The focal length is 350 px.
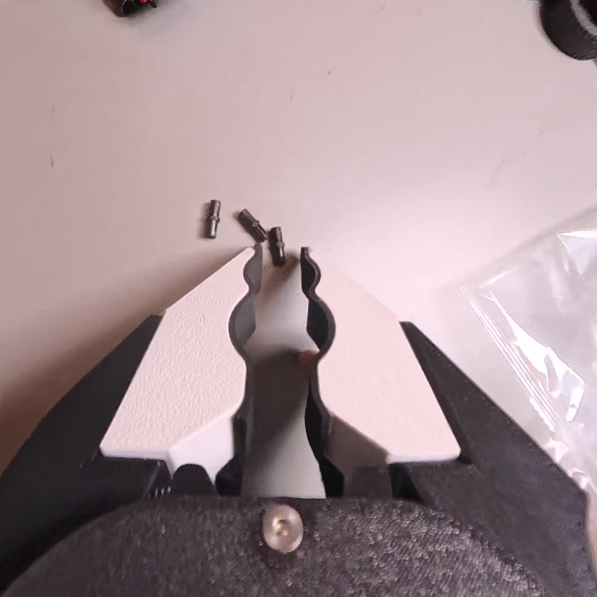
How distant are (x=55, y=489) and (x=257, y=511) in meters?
0.03

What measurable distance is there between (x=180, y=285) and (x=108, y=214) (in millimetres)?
42

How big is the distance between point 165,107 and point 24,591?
0.536 ft

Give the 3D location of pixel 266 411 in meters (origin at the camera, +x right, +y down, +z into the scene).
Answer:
(-0.014, 0.048, 0.152)

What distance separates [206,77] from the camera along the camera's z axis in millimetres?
154

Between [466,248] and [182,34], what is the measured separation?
0.17m

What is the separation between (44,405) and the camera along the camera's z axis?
0.443 ft

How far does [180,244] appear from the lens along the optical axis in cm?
14.8

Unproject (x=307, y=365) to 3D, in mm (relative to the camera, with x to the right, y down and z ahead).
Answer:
(4, 29, 155)

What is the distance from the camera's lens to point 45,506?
2.18 inches

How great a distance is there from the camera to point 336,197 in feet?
0.54

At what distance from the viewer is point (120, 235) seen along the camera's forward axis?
0.471 ft

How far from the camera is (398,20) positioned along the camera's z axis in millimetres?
175

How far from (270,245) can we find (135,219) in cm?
5.9

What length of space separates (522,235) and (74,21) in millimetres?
233

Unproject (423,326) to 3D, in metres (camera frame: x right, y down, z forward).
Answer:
(0.059, 0.012, 0.169)

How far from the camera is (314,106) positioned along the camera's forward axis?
0.16 meters

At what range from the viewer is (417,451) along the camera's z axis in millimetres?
66
